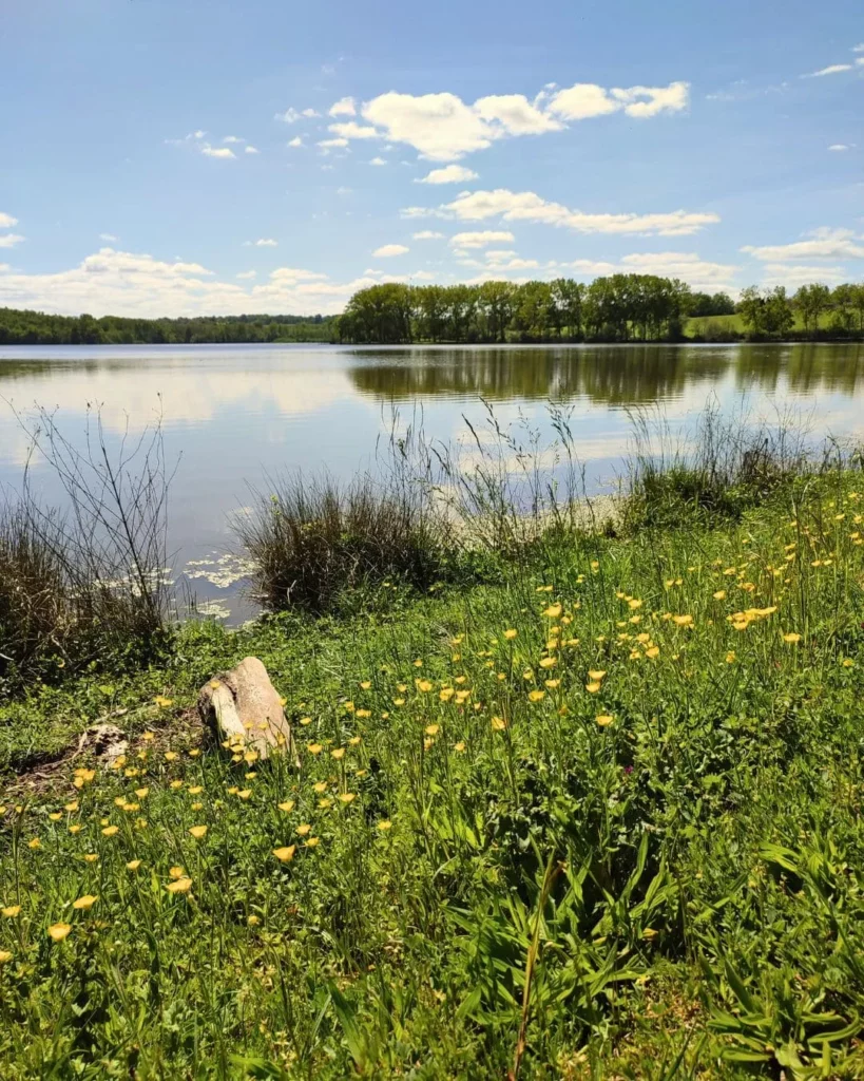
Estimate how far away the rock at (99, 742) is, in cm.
481.6
